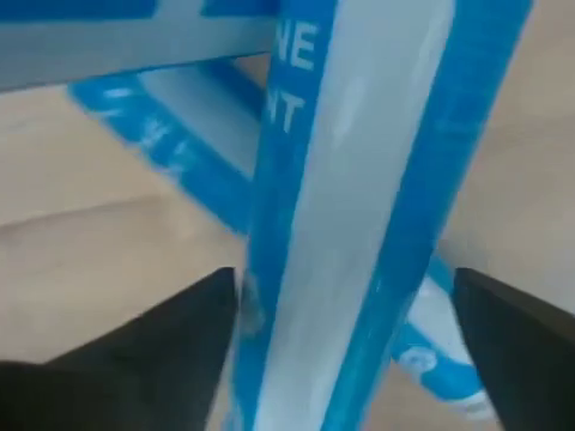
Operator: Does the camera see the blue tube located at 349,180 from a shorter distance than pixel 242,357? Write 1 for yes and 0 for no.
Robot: 1
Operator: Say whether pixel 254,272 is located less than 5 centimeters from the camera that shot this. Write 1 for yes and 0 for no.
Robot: 0
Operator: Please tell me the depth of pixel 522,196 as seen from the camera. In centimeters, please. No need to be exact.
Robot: 14 centimeters
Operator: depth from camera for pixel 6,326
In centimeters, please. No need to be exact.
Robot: 24 centimeters
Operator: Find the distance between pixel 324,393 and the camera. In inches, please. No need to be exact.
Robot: 4 inches
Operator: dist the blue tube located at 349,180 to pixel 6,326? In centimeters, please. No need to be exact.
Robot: 25 centimeters
